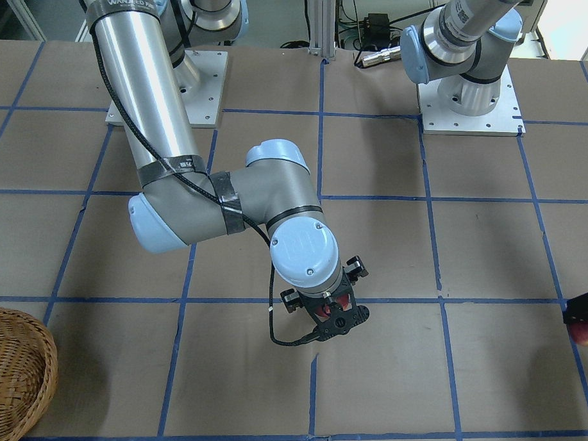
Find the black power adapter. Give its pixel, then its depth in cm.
(376, 30), 223.4 cm
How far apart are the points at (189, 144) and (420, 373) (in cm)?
53.9
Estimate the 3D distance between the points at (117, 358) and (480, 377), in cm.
64.0
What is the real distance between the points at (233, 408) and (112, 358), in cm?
23.3
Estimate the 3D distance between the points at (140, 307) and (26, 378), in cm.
20.1
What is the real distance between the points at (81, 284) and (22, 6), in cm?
155.7
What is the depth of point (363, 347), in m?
0.811
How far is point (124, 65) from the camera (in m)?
0.521
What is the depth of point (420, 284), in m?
0.876
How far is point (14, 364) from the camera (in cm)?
74.9
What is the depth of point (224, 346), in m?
0.803
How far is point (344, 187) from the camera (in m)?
0.987
